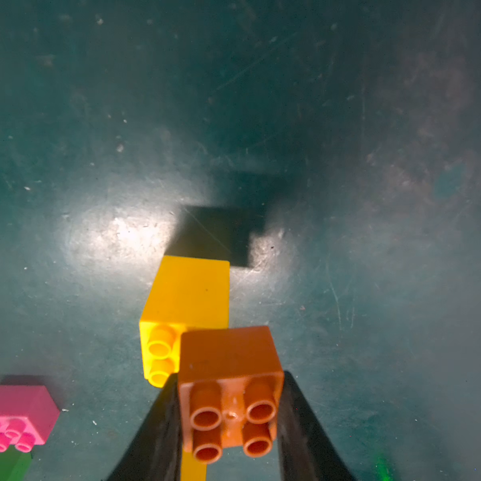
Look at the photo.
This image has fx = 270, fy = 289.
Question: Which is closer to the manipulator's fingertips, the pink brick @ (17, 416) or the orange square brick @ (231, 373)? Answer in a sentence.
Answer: The closer one is the orange square brick.

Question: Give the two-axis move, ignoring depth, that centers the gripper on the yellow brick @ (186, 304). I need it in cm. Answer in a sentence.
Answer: Slide 1.4 centimetres to the left and 2.0 centimetres up.

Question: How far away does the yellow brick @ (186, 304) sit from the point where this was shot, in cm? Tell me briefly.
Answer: Maybe 10.4 centimetres.

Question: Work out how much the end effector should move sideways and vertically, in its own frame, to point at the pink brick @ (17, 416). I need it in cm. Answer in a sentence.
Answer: The alignment correction needed for the pink brick @ (17, 416) in the gripper frame is 12.5 centimetres to the left and 7.7 centimetres down.

